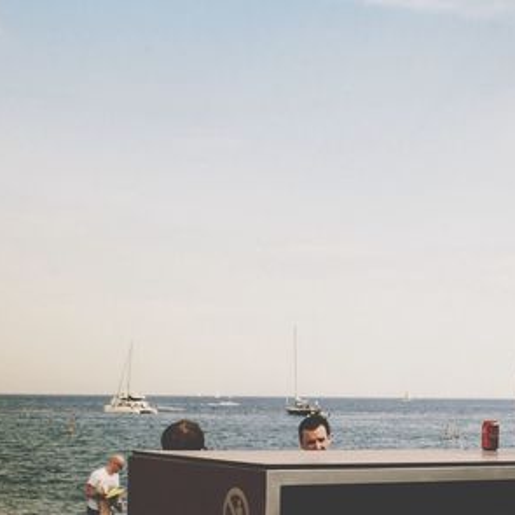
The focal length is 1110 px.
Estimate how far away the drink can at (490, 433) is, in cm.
397.9
